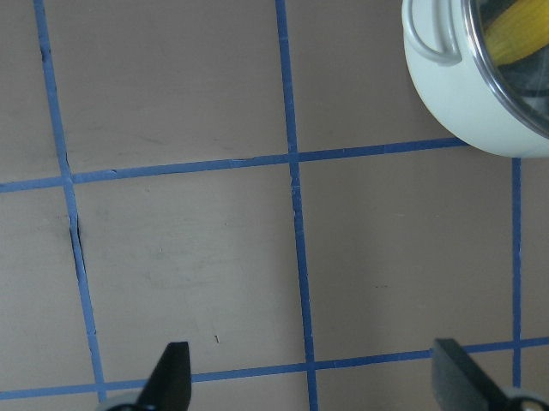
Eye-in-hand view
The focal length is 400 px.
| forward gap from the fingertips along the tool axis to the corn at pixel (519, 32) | 7.4 in |
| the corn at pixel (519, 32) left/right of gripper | right |
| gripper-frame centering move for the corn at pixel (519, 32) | right: 7.5 in, then up: 7.3 in |
